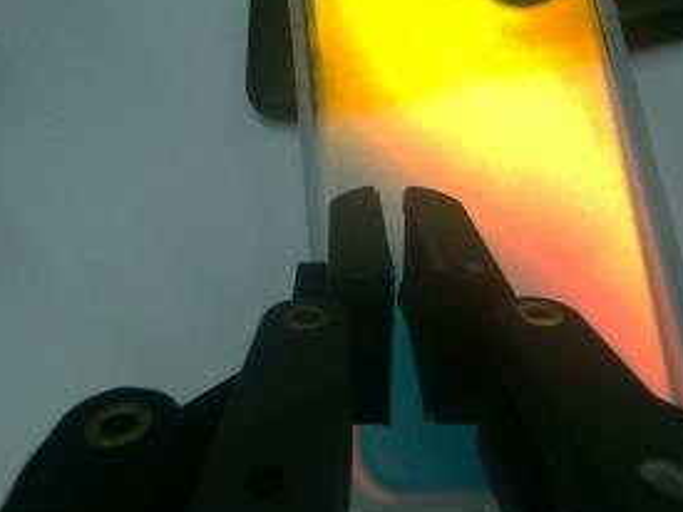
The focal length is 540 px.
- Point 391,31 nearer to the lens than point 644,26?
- no
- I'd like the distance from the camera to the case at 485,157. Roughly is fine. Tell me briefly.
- It's 5 inches away.
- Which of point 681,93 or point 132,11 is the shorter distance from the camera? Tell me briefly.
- Point 681,93, I think.
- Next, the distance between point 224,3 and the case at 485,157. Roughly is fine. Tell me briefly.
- I'd say 4 inches.
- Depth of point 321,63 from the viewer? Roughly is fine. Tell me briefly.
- That's 6 inches.
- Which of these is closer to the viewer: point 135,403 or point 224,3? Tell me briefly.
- Point 135,403 is closer to the camera.
